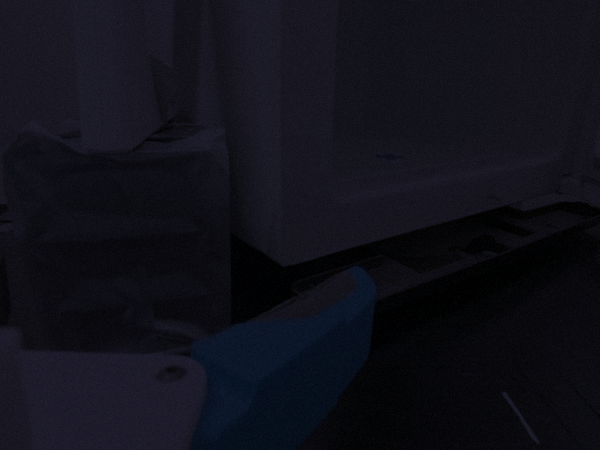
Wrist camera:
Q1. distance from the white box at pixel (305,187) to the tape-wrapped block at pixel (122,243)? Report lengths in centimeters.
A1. 9.4 cm

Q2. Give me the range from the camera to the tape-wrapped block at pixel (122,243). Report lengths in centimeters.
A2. 19.4 cm

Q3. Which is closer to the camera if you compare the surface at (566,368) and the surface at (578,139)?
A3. the surface at (566,368)

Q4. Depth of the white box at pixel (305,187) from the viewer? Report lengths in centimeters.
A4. 21.9 cm

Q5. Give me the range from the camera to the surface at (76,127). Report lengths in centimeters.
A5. 19.1 cm

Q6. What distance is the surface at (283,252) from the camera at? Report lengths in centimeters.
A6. 22.5 cm

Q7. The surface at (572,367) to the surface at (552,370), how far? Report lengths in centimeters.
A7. 1.2 cm

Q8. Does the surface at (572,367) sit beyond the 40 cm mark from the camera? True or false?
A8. false

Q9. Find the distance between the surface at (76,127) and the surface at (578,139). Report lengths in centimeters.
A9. 38.9 cm

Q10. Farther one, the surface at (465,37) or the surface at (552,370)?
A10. the surface at (465,37)

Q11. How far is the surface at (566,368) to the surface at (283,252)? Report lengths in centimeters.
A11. 15.6 cm

